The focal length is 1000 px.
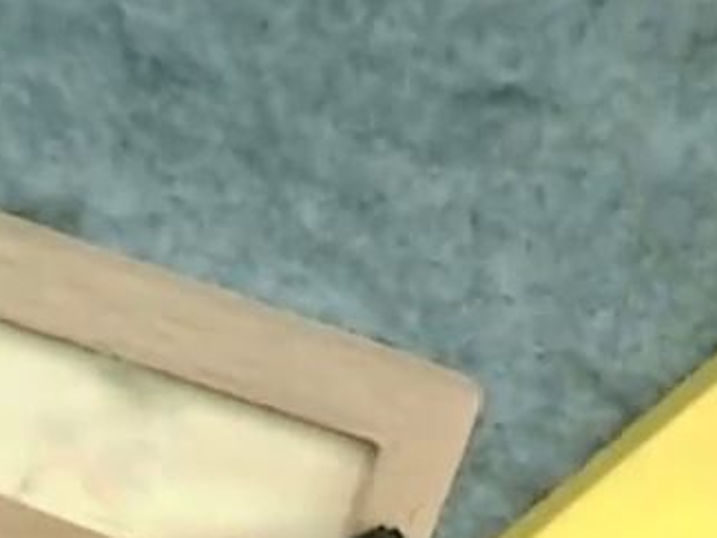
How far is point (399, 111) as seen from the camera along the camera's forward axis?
11.8 centimetres

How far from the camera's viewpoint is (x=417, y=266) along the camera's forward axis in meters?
0.12

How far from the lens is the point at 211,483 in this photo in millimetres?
125

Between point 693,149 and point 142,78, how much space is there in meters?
0.06

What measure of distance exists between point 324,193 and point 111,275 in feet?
0.08

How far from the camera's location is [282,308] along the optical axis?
0.12 metres

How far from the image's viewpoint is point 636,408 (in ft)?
0.40

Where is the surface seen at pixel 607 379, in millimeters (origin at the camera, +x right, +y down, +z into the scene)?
(31, 14, 120)

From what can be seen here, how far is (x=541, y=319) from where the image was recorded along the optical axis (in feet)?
0.39

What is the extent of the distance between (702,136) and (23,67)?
78mm

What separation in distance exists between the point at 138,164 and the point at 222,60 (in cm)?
1.6

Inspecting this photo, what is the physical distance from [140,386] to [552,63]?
62mm

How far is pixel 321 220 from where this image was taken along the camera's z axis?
0.12m

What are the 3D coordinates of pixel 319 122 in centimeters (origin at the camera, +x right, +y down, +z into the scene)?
(-0.4, -1.7, 11.9)

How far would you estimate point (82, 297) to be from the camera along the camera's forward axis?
0.12 metres

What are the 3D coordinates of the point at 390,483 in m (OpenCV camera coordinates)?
(0.004, 0.025, 0.116)

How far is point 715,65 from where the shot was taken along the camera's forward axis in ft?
0.37

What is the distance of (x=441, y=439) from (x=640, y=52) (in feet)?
0.16
